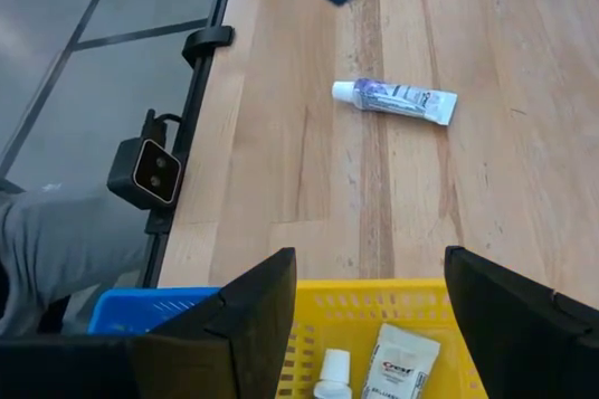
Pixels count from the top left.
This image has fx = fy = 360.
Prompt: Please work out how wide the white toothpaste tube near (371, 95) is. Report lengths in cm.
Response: ~2.3 centimeters

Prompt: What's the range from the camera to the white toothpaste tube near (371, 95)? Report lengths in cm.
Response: ~29.3 centimeters

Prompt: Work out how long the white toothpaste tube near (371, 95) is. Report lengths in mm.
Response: ~102 millimeters

